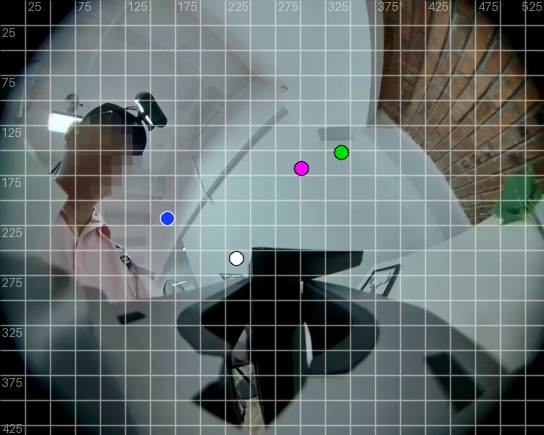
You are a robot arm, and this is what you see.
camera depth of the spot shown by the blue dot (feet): 6.8
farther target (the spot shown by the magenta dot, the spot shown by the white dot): spot shown by the white dot
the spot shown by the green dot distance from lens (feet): 2.6
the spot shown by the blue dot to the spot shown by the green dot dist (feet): 9.6
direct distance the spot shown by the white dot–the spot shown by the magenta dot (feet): 3.3
